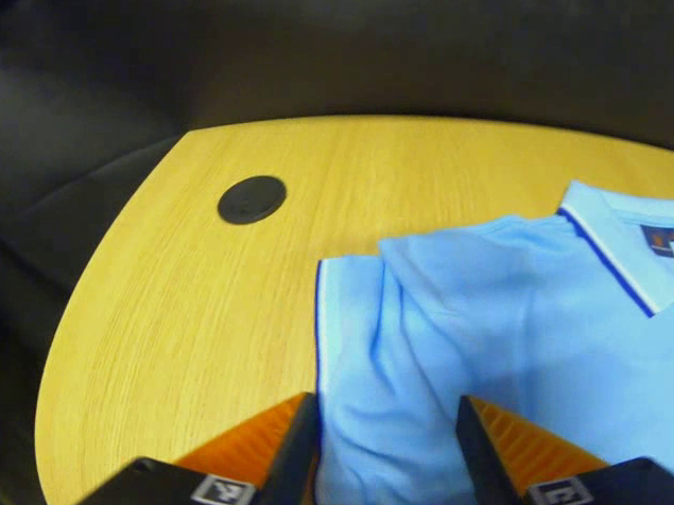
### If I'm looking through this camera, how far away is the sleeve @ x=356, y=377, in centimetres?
It's roughly 14.4 cm from the lens.

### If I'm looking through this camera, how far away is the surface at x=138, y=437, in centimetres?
It's roughly 12.9 cm from the lens.

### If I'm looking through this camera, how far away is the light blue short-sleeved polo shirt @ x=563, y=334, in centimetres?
It's roughly 14.3 cm from the lens.

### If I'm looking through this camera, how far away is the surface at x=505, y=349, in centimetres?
It's roughly 14.5 cm from the lens.

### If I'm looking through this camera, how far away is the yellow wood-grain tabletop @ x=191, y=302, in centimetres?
It's roughly 18.1 cm from the lens.

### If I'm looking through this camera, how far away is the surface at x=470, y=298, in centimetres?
It's roughly 16.6 cm from the lens.

